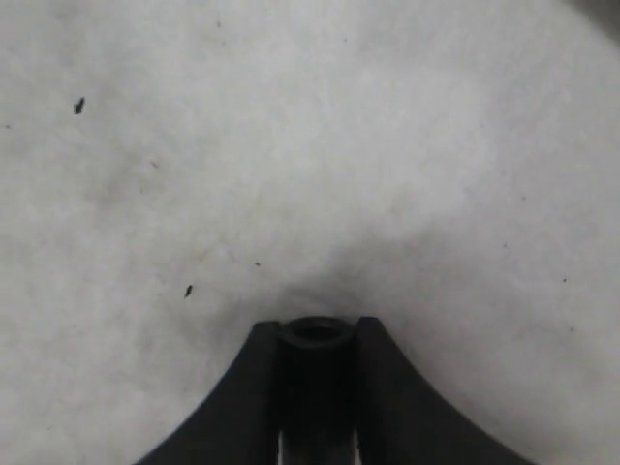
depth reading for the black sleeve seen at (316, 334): 114 millimetres
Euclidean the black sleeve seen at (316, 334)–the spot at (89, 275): 66 millimetres
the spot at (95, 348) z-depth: 135 millimetres
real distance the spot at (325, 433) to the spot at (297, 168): 65 millimetres
